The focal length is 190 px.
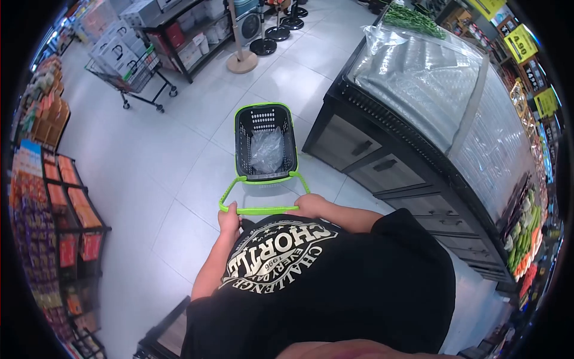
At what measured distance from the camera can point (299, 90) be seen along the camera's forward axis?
160.3 centimetres

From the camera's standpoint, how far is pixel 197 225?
137.6 centimetres

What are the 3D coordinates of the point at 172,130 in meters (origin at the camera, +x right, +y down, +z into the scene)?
(-1.049, -0.427, 1.383)

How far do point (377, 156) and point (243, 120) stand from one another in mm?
859

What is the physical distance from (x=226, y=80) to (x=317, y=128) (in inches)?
44.44

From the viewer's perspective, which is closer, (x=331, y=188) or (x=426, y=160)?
(x=426, y=160)

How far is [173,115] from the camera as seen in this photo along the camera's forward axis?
4.622 ft

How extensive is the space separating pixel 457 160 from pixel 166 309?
8.932 ft

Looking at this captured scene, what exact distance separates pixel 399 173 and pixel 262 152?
0.90 metres

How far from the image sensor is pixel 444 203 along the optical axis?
86.1 centimetres

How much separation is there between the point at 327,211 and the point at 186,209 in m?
1.31

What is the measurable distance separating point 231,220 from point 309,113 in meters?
1.24

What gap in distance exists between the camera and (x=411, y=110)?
642 millimetres

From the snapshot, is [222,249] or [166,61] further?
[166,61]

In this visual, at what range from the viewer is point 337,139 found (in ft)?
3.40

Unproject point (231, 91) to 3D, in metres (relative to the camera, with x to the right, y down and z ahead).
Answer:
(-0.545, -0.816, 1.562)

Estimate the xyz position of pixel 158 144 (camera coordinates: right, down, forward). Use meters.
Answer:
(-1.168, -0.296, 1.338)

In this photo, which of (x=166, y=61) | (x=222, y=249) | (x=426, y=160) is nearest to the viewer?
(x=222, y=249)

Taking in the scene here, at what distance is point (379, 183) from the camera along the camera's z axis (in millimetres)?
1188

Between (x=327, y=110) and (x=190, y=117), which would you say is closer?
(x=327, y=110)

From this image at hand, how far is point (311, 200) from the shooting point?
1.891 ft

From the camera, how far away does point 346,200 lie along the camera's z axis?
1482mm

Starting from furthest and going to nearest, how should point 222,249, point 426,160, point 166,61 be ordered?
point 166,61 > point 426,160 > point 222,249
